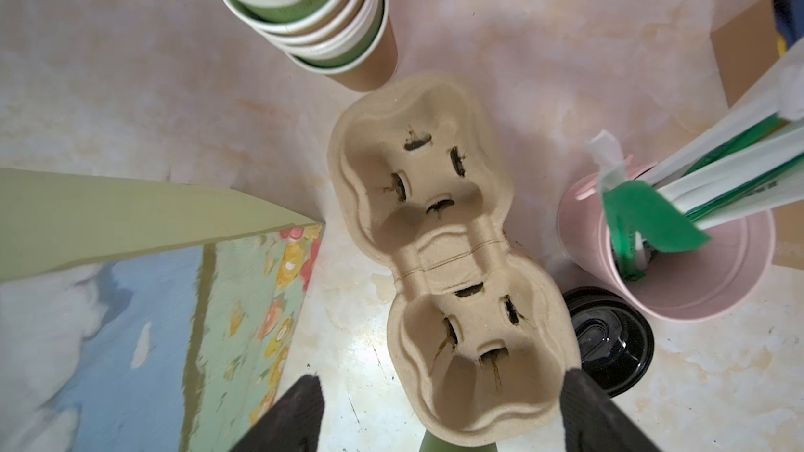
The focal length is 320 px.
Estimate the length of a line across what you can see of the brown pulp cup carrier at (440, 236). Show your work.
Physical size: about 21.1 cm
Edges: (381, 89), (519, 433)
Size in pixels = sqrt((519 - 381)^2 + (433 - 89)^2) = 371 px
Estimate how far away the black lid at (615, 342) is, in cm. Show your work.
Physical size: about 8.7 cm
Edges: (601, 288), (627, 389)
Size in pixels = sqrt((627 - 601)^2 + (389 - 288)^2) = 104 px
Distance = focal length * physical size / size in pixels = 320 * 8.7 / 104 = 26.8 cm
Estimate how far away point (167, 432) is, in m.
0.18
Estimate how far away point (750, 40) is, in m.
0.26
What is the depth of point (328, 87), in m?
0.33
